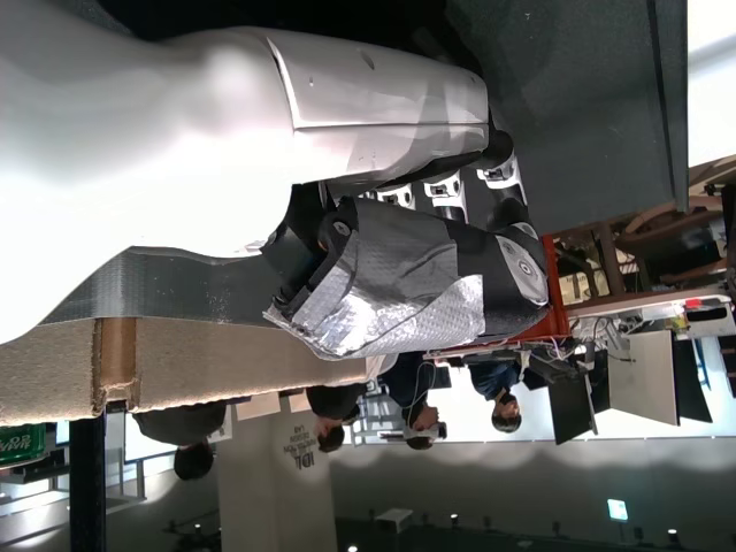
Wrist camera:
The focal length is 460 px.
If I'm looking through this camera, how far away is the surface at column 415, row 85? 5.0 in
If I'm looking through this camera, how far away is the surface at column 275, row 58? 3.8 in
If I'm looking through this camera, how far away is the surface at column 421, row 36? 6.5 in
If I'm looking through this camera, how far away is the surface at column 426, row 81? 5.1 in
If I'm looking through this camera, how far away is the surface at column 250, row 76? 3.5 in
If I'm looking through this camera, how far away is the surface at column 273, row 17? 6.0 in
